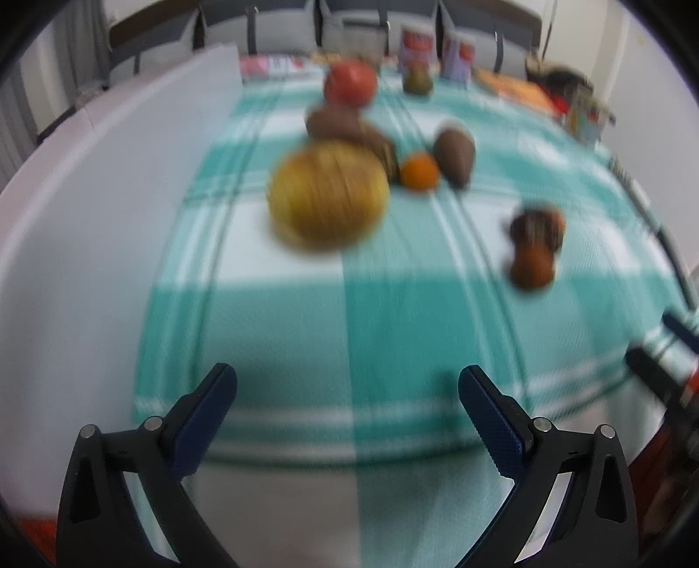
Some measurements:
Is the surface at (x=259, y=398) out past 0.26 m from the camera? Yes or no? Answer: No.
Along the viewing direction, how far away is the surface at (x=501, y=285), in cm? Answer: 15.2 cm.
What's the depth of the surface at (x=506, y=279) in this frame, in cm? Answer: 15.4 cm.
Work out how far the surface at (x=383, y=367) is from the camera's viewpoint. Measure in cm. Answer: 12.5 cm.
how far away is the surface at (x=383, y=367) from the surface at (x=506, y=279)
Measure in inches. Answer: 4.0 in.
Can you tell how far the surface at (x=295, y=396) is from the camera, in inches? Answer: 4.6 in.
